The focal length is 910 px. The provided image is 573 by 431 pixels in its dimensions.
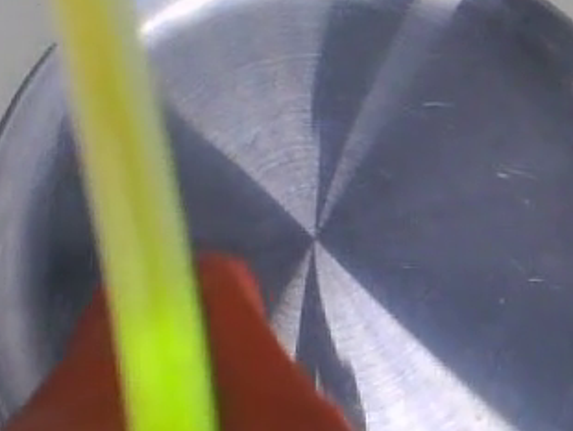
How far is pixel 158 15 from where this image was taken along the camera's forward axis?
1.187 feet

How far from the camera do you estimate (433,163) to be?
355mm

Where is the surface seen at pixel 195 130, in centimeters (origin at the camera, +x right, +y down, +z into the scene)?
(-3.6, -3.3, 35.6)

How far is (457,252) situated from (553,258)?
3.3 centimetres

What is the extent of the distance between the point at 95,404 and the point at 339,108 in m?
0.28

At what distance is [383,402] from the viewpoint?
1.097 ft

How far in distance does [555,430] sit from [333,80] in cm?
14.4

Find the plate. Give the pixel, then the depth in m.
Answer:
[479,215], 0.350 m

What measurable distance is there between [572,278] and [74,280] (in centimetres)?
17.9

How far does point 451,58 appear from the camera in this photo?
0.36 metres

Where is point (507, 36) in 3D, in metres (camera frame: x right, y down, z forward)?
(0.086, -0.070, 0.362)

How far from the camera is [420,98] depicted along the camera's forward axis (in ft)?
1.18

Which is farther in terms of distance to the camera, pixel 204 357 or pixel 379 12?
pixel 379 12

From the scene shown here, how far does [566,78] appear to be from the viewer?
35.8 cm

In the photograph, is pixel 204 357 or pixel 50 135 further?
pixel 50 135

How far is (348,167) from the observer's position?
354mm

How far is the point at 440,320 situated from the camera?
34.1 centimetres

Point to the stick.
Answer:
[106,89]
